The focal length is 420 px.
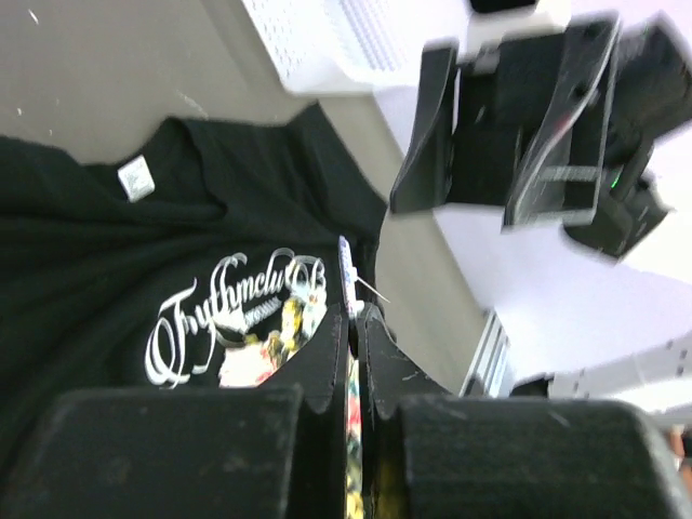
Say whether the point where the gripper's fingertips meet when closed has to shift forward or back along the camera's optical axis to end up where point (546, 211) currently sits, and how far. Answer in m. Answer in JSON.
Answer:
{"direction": "forward", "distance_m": 0.060}

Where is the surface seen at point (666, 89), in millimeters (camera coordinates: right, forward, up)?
(199, 264, 108)

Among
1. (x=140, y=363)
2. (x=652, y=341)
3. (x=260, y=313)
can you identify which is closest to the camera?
(x=140, y=363)

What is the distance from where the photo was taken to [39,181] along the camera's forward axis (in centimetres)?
25.7

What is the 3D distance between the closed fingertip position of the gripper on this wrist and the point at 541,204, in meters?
0.12

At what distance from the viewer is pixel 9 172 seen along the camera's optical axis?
248 millimetres

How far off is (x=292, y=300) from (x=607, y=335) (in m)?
0.68

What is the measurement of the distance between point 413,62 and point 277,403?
0.81 m

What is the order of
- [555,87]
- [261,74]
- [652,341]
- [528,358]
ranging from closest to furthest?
[555,87], [261,74], [652,341], [528,358]

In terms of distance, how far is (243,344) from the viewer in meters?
0.36

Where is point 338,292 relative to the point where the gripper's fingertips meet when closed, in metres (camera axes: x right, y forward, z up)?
(-0.016, 0.345, -0.018)

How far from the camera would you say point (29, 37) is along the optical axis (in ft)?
1.02

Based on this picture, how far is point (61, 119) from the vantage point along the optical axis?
311 millimetres

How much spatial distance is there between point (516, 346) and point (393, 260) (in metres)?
0.43

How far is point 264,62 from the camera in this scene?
0.54 metres

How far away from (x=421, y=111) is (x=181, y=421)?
24.3 centimetres

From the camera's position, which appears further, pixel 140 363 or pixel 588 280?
pixel 588 280

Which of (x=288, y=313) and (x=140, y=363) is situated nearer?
(x=140, y=363)

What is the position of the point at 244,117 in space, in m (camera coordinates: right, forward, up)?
(-0.120, 0.475, 0.161)

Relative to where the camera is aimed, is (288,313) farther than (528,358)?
No

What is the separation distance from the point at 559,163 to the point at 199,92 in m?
0.36

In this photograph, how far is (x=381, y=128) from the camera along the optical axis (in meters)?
0.76

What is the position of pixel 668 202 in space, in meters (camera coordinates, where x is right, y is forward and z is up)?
(0.244, 0.322, 0.044)

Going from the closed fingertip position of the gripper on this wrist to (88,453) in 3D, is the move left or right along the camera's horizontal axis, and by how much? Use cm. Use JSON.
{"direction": "left", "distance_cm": 2.1}

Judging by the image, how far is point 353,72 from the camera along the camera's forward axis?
0.51m

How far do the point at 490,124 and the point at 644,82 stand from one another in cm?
10.5

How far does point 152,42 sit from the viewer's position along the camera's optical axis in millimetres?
405
